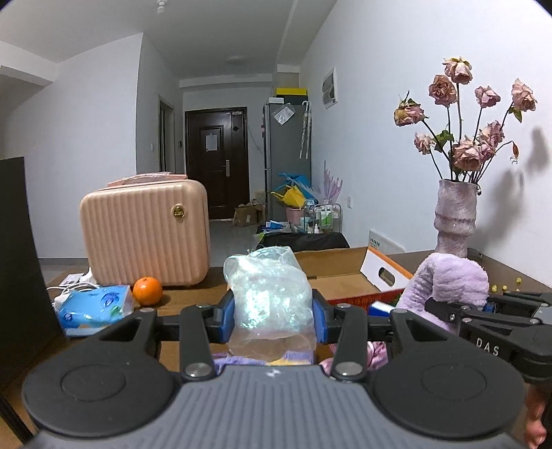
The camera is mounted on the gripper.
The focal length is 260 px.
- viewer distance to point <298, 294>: 127 mm
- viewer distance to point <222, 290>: 554 mm
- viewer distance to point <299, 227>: 2728 mm
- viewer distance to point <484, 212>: 675 mm
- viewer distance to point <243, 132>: 4583 mm
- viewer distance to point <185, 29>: 2192 mm
